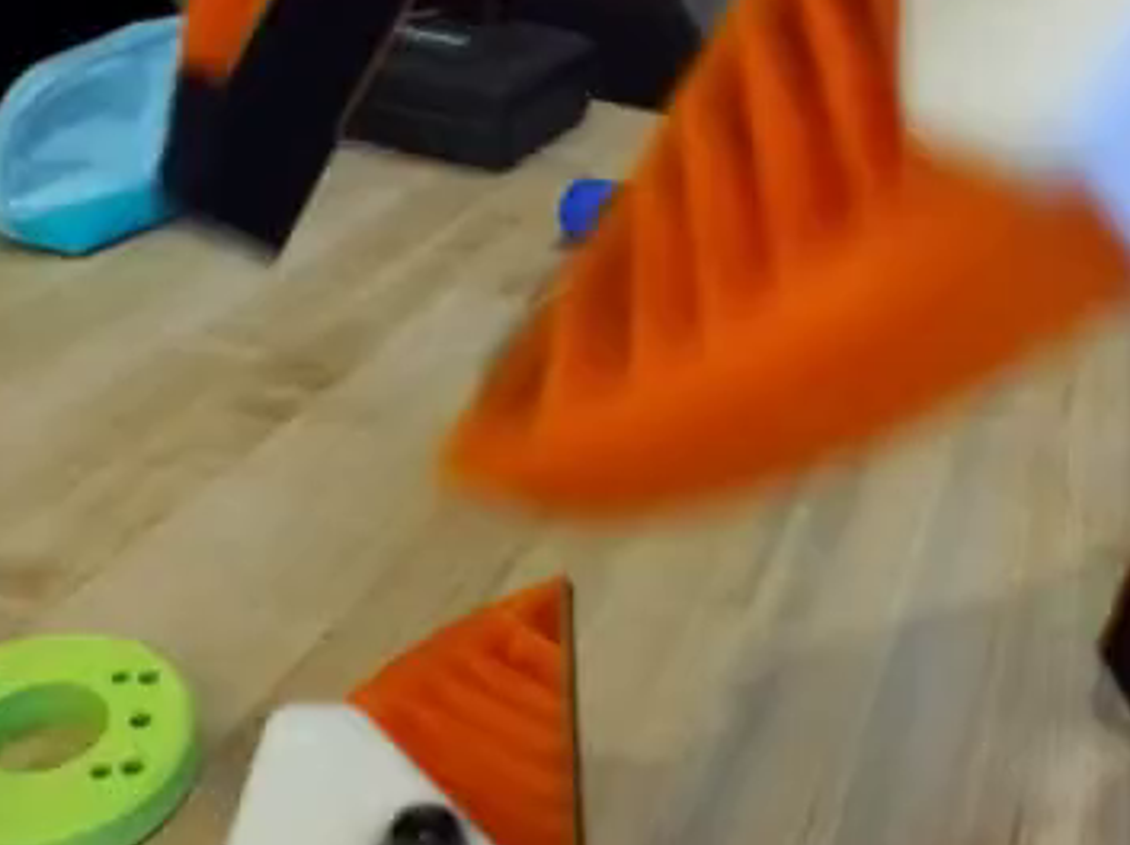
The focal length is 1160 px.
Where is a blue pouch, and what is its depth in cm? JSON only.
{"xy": [78, 123], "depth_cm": 63.9}
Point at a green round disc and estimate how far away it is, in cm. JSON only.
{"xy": [43, 737], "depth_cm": 36.3}
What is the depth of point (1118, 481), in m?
0.550
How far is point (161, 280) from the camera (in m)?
0.636
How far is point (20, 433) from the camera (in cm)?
50.7
